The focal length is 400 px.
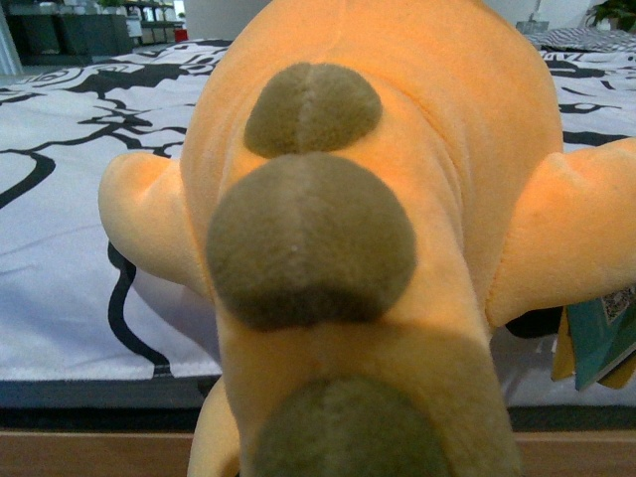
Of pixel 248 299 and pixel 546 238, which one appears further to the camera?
pixel 546 238

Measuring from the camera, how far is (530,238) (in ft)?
0.317

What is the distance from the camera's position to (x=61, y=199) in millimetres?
194

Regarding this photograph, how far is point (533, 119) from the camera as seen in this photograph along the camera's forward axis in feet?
0.340

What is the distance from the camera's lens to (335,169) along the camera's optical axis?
6.7cm

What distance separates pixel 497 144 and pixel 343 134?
0.047 m

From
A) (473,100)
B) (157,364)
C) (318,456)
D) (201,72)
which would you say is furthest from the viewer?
(201,72)

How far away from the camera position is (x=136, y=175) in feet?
0.402

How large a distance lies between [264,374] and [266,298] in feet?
0.042

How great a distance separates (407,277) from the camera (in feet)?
0.212

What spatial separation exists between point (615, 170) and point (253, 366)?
0.096 m

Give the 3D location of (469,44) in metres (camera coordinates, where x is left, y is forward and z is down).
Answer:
(-0.038, 0.099, -0.050)

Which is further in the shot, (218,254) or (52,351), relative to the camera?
(52,351)

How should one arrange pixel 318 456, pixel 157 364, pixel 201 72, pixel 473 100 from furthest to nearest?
pixel 201 72 > pixel 157 364 > pixel 473 100 > pixel 318 456

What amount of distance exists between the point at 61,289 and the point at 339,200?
14.1cm

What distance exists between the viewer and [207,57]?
77.4cm

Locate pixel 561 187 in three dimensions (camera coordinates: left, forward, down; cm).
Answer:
(-6.0, 9.7, -1.4)

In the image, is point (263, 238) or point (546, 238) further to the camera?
point (546, 238)

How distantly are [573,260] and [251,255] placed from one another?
0.258 ft

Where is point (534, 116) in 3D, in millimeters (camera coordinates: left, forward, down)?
(-57, 104, -34)

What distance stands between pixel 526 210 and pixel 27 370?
17.8 cm

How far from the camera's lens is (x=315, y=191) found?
0.211 ft

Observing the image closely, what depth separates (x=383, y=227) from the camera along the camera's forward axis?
65 mm
